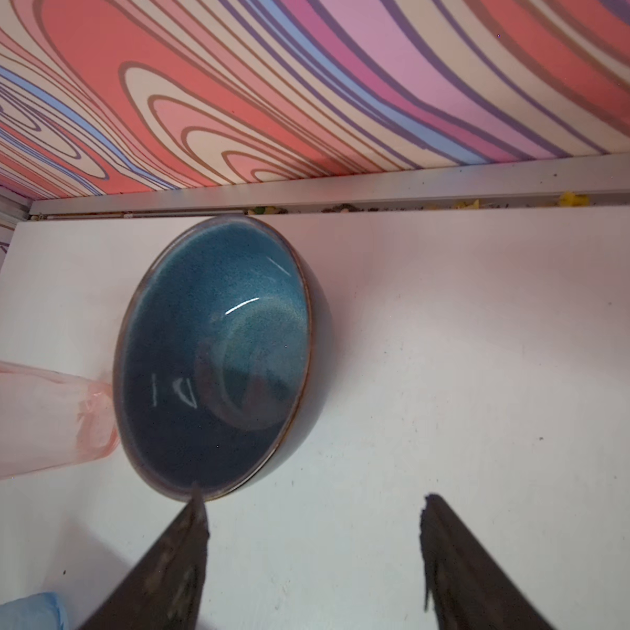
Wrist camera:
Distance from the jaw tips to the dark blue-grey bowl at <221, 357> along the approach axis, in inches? Moving straight along its axis, the tool tip reaches the level of the dark blue-grey bowl at <221, 357> after 6.0 in.
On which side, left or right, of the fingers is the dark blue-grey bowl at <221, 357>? For alignment with the dark blue-grey bowl at <221, 357>, the direction of travel is left.
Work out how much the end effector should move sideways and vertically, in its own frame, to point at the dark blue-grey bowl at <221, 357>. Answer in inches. Aligning the claw with the dark blue-grey bowl at <221, 357> in gripper coordinates takes 2.5 in left and 2.1 in down.
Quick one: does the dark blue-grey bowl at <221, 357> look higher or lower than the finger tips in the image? In the image, the dark blue-grey bowl at <221, 357> appears higher than the finger tips.
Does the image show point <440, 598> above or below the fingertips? In the image, point <440, 598> is below the fingertips.
